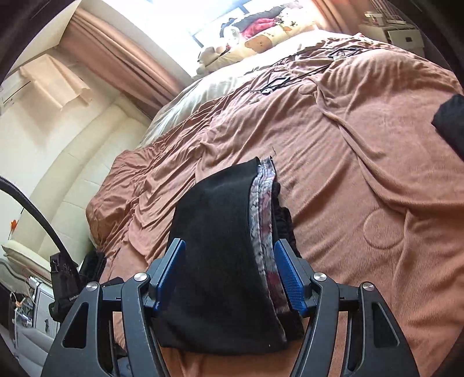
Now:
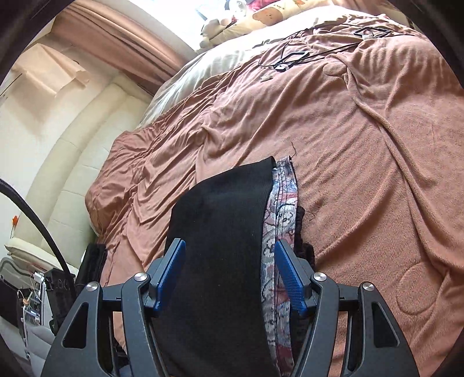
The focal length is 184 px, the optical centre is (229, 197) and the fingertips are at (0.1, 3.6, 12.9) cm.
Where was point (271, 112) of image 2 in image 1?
[257, 126]
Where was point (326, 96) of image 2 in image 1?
[300, 111]
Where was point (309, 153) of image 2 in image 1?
[285, 153]
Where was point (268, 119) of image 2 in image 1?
[254, 131]
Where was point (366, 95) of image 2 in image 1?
[331, 105]
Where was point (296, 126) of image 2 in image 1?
[276, 135]
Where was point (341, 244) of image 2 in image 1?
[309, 205]
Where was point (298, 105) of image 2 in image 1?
[278, 120]
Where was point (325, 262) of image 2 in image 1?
[300, 221]
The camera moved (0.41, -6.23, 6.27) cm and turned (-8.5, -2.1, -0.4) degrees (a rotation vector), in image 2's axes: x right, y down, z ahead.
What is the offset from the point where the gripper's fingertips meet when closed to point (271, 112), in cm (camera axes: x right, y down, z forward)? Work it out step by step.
In image 1: (257, 126)
Lens distortion: too large to triangulate
Estimated depth ≈ 30.2 cm
Right of the camera ≈ 7.6 cm
Down from the camera ≈ -15.5 cm
From the fingertips = (right, down, depth) − fingertips = (7.6, -15.5, 30.2) − (0.1, 3.6, 12.9) = (7.5, -19.1, 17.3) cm
Between the fingers? no
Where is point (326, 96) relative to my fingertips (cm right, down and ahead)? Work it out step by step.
In image 1: (300, 111)
Lens distortion: too large to triangulate
Estimated depth ≈ 22.9 cm
Right of the camera ≈ 15.4 cm
Down from the camera ≈ -16.1 cm
From the fingertips = (right, down, depth) − fingertips = (15.4, -16.1, 22.9) − (0.1, 3.6, 12.9) = (15.3, -19.7, 10.0) cm
Between the fingers? no
